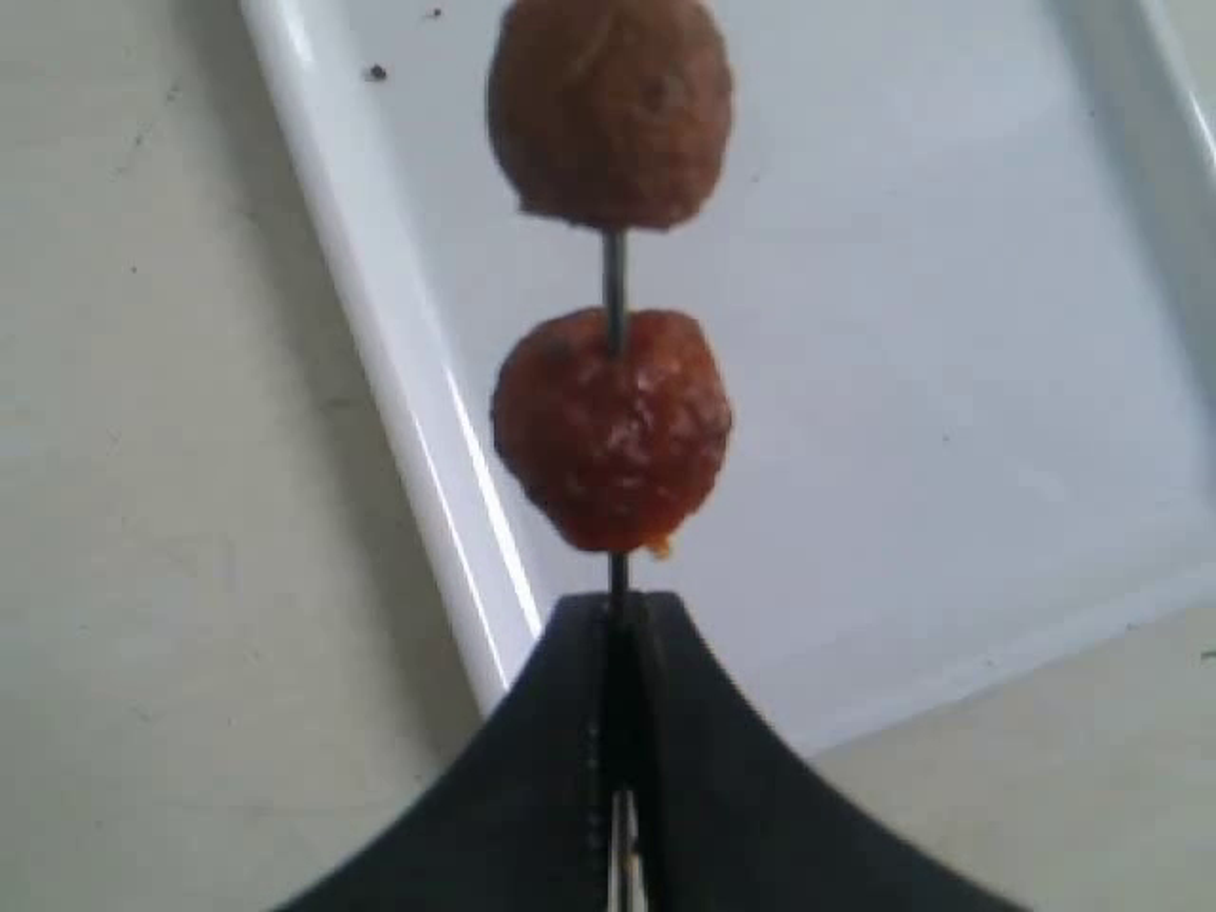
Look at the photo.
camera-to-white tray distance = 213 mm
